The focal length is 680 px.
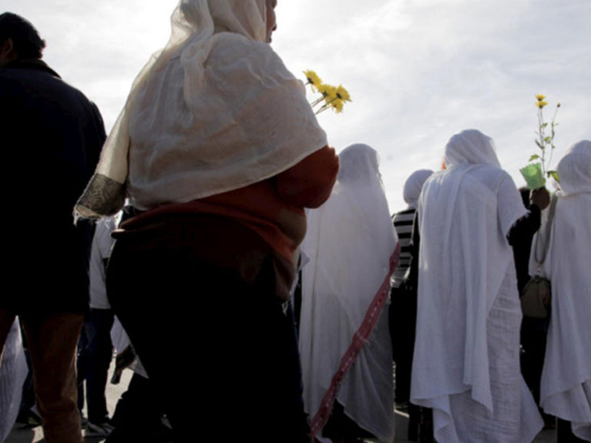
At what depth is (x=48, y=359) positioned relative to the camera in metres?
2.69

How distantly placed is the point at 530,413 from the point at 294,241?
8.95 feet

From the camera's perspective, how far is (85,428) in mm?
5775

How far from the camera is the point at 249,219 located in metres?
1.76

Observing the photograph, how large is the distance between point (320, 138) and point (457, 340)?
2597 mm

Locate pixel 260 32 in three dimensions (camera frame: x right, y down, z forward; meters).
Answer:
(-0.11, -0.58, 2.08)

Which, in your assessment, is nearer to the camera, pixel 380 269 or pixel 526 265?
pixel 380 269

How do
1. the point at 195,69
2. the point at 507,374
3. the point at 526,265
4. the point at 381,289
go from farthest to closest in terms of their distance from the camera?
the point at 526,265
the point at 381,289
the point at 507,374
the point at 195,69

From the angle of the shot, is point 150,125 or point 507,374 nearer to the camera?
point 150,125

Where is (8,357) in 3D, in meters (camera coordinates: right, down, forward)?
(-1.42, 0.67, 3.38)

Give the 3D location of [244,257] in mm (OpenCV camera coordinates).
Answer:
(-125, 89, 1678)

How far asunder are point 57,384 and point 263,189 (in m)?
1.43

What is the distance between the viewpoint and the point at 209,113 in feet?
5.88

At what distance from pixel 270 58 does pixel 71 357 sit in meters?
1.56

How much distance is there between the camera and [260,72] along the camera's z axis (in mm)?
1837

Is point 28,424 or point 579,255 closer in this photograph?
point 579,255

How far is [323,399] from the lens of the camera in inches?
180

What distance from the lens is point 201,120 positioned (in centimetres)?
179

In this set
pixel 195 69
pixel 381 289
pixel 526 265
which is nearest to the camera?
pixel 195 69

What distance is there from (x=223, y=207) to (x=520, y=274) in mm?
4634

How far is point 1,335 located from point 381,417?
2.65 m

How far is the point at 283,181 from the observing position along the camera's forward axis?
1.83m

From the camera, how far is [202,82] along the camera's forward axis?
184 cm
